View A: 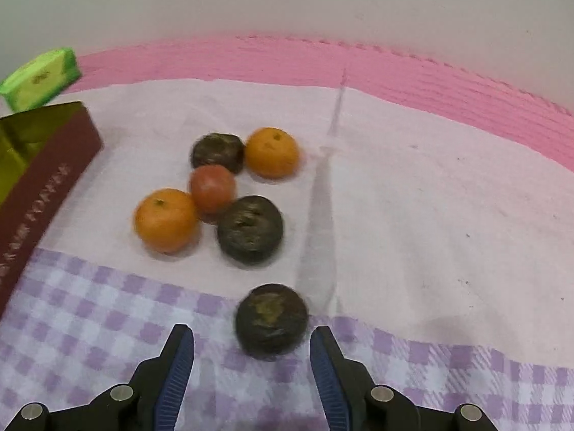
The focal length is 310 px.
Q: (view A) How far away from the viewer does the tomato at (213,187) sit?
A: About 189mm.
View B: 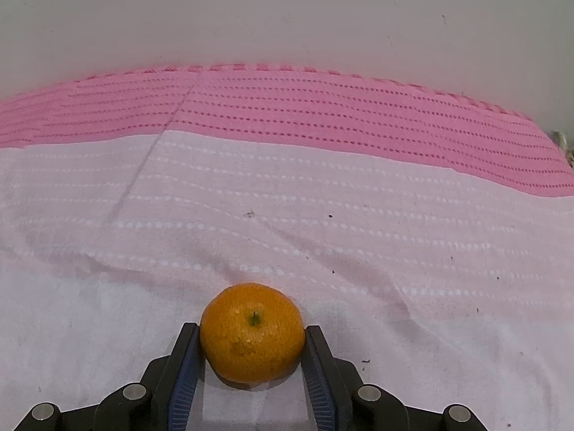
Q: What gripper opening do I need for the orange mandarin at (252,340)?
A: About 36mm.
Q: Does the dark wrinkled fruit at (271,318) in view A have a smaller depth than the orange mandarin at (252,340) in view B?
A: No.
